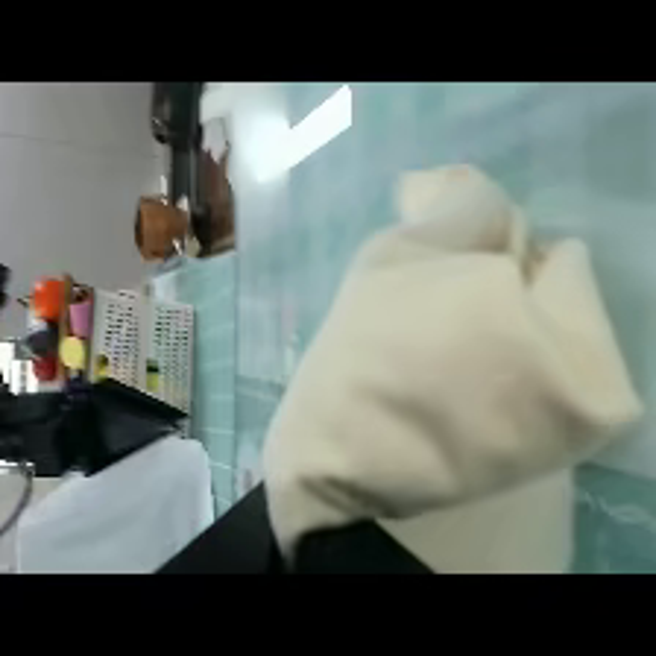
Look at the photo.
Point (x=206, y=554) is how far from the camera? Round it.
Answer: 0.14 m
